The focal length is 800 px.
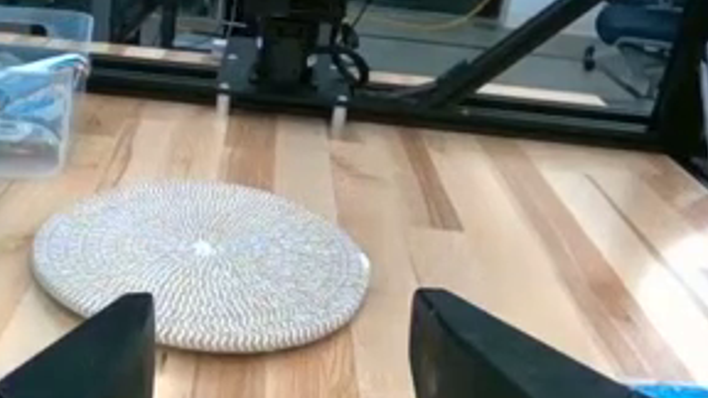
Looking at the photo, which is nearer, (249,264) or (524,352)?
(524,352)

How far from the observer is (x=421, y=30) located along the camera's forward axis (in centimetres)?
404.5

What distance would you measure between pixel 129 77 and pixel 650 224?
1.524ft

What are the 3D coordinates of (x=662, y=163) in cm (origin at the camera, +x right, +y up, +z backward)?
(27.3, 3.3, -77.5)

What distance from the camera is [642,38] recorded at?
12.040 feet

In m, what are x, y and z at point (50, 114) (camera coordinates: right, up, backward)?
(-0.230, 0.065, -0.575)

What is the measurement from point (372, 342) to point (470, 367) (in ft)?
1.119

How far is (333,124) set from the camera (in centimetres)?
73.6

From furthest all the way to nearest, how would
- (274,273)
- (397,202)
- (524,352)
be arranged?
1. (397,202)
2. (274,273)
3. (524,352)

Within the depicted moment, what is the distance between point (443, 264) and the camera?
0.522 meters

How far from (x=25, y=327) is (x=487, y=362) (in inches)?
13.69

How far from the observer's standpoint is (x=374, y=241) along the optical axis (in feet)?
1.744

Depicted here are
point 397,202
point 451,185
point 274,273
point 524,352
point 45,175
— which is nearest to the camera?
point 524,352

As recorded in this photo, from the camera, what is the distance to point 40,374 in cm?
7.4

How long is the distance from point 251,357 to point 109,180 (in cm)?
22.5

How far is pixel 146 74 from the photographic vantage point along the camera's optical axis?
0.760 m

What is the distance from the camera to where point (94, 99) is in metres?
0.712

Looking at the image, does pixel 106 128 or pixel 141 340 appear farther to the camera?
pixel 106 128

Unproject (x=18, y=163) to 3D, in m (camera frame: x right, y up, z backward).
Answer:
(-0.247, 0.026, -0.556)

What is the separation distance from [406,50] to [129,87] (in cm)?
302.3

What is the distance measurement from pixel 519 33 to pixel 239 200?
341mm

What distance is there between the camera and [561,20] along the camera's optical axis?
2.431 feet

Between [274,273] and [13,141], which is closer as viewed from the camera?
[274,273]
